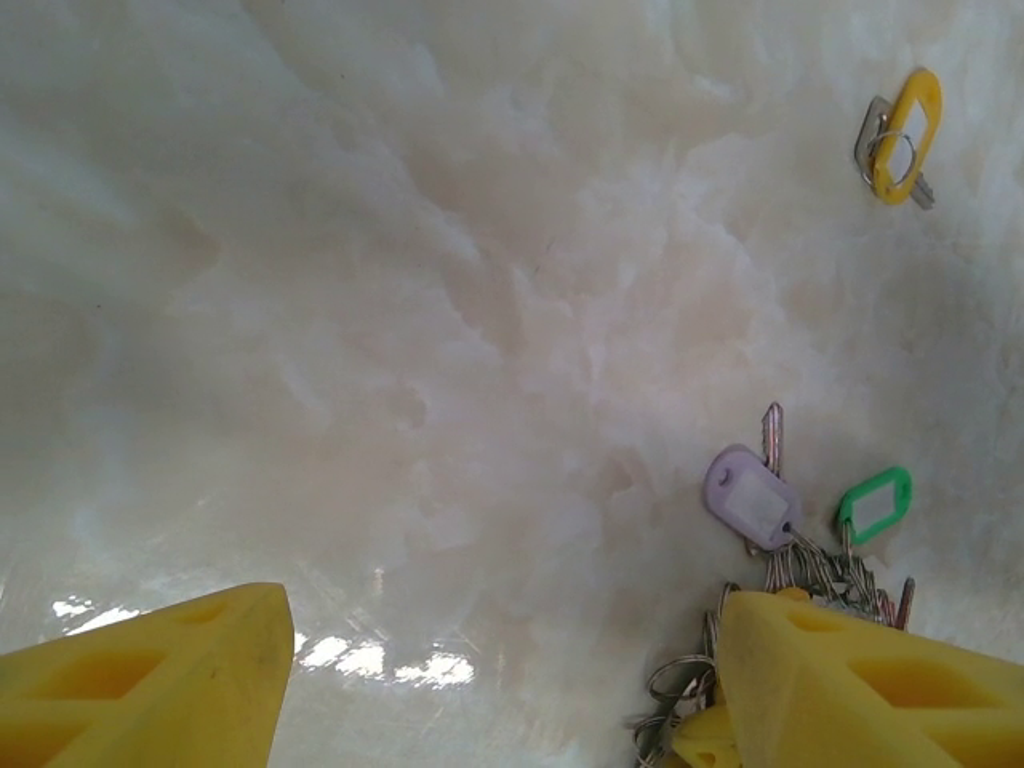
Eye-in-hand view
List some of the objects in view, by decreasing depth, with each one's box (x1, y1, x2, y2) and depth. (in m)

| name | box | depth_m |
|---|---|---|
| key with green tag | [838, 467, 912, 546] | 0.247 |
| key with purple tag | [704, 403, 802, 550] | 0.205 |
| key with yellow tag | [854, 69, 942, 210] | 0.205 |

